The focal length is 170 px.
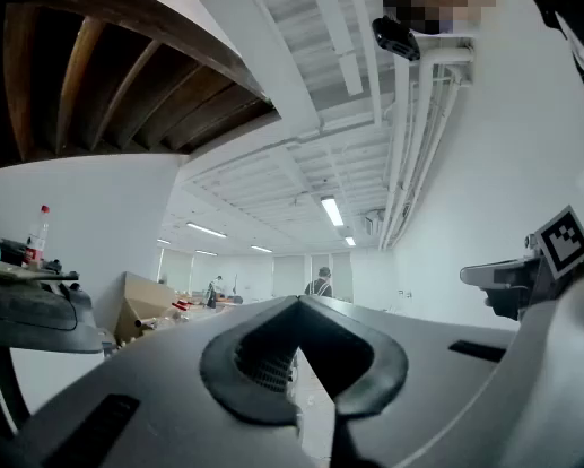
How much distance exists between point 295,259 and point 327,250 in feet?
3.690

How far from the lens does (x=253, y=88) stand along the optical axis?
2.615ft

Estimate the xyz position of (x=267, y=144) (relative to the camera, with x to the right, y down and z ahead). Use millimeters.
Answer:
(-233, -817, 1412)

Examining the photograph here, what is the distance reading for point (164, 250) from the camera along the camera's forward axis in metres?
5.222

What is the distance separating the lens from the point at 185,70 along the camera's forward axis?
1.732 ft

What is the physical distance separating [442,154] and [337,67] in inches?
53.95

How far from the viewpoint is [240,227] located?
453.6 centimetres

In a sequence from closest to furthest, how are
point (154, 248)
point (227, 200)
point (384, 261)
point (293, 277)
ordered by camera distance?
point (154, 248) < point (227, 200) < point (384, 261) < point (293, 277)

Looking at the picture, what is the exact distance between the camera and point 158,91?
600mm

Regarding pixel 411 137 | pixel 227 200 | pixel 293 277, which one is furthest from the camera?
pixel 293 277

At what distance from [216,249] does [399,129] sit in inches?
221.96

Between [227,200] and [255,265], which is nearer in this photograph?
[227,200]

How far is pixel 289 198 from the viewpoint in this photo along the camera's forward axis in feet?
8.055

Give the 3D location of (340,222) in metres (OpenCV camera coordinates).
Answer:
(0.888, -0.208, 3.033)

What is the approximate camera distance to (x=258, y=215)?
3.805 m

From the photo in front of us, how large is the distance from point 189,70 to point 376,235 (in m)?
5.055

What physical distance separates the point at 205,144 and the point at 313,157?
4.126 ft

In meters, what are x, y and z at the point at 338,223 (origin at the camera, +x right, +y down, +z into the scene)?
(0.867, -0.192, 3.113)

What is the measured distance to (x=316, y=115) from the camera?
108.3 centimetres

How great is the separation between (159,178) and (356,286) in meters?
5.588

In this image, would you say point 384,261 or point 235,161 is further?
point 384,261

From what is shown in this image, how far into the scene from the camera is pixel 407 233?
3221mm

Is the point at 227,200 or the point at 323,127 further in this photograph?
the point at 227,200
